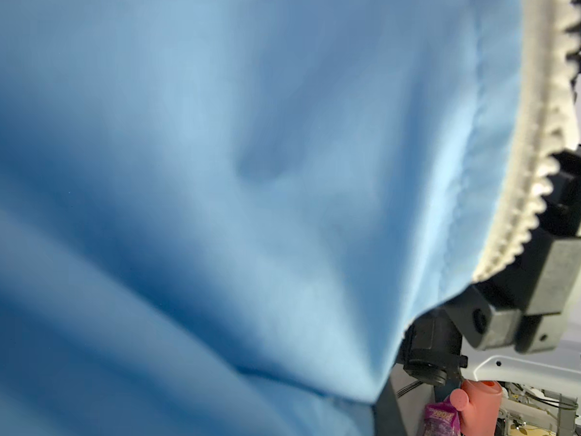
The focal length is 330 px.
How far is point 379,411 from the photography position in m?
0.074

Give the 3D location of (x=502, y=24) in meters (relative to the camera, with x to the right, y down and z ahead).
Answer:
(0.030, -0.026, 0.040)

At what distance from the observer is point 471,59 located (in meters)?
0.041

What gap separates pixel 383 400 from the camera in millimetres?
78

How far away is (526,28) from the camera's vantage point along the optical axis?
4.0cm

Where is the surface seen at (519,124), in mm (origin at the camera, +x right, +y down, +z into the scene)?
(36, -14, 45)

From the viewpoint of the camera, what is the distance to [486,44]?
41 mm

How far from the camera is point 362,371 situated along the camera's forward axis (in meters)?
0.083

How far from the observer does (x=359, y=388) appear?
8.3 centimetres

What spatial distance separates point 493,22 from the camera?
40 millimetres

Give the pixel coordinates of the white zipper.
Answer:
(539, 114)
